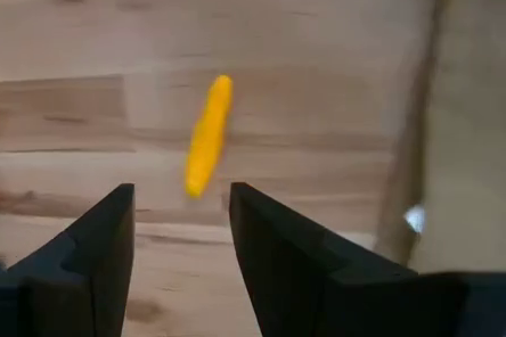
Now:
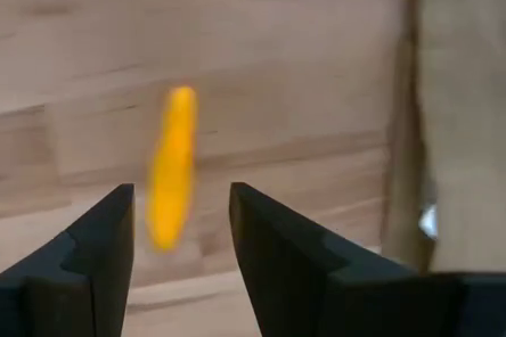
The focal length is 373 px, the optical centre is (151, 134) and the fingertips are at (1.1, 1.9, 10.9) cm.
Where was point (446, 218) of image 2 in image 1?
[430, 218]
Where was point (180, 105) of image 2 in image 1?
[220, 90]
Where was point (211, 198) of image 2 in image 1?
[236, 167]
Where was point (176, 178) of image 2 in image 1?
[210, 147]
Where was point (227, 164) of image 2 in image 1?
[256, 142]
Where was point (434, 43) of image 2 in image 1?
[449, 69]
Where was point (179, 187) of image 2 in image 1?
[211, 154]
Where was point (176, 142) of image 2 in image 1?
[214, 118]
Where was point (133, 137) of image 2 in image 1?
[185, 109]
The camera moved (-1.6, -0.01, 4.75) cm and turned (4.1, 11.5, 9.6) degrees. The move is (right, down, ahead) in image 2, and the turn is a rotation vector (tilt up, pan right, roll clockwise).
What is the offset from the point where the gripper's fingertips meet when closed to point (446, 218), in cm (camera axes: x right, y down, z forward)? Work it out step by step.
In image 1: (430, 218)
Lens distortion: small
With the camera's turn undone = (430, 218) rotated by (-4.1, -11.5, -9.6) degrees = (341, 198)
Parallax in x = 341 - 446 = -105 px
Pixels from centre = 341 - 151 = 190 px
Depth = (focal length · move right - pixels from centre · move ahead) / parallax = (373 · (-1.6) - 190 · 4.75) / (-105) = (-596.8 - 902.5) / (-105) = -1499.3 / (-105) = 14.3 cm
Right of the camera = (x - centre x) · depth / focal length = (446 - 151) · 14.3 / 373 = 11.3 cm
Down from the camera = (y - centre y) · depth / focal length = (218 - 134) · 14.3 / 373 = 3.2 cm
From the fingertips = (right, down, depth) - fingertips = (11.3, 3.2, 14.3) - (1.1, 1.9, 10.9) = (10.2, 1.3, 3.4) cm
Between the fingers? no
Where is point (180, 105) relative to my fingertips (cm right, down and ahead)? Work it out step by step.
In image 1: (220, 90)
Lens distortion: small
With the camera's turn undone = (220, 90) rotated by (-4.1, -11.5, -9.6) degrees = (139, 113)
Parallax in x = 139 - 180 = -41 px
Pixels from centre = 139 - 151 = -12 px
Depth = (focal length · move right - pixels from centre · move ahead) / parallax = (373 · (-1.6) - (-12) · 4.75) / (-41) = (-596.8 - (-57)) / (-41) = -539.8 / (-41) = 13.2 cm
Right of the camera = (x - centre x) · depth / focal length = (180 - 151) · 13.2 / 373 = 1.0 cm
Down from the camera = (y - centre y) · depth / focal length = (105 - 134) · 13.2 / 373 = -1.0 cm
From the fingertips = (right, down, depth) - fingertips = (1.0, -1.0, 13.2) - (1.1, 1.9, 10.9) = (-0.1, -2.9, 2.3) cm
Between the fingers? no
